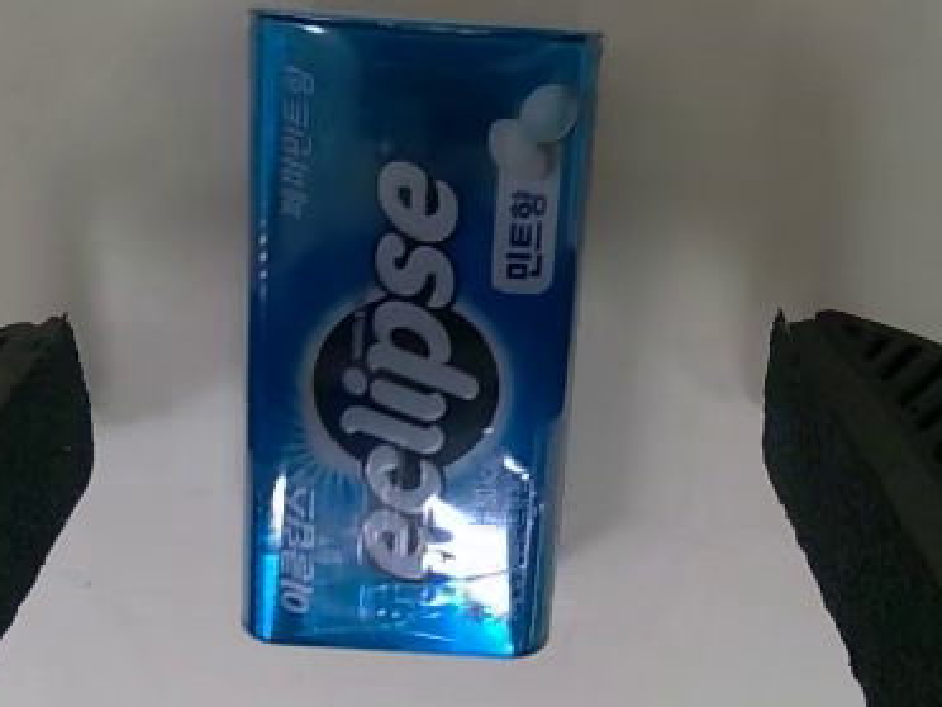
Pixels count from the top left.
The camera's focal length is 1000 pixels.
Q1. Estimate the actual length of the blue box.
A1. About 73 millimetres, I think.

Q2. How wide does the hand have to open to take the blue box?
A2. My estimate is 35 millimetres.

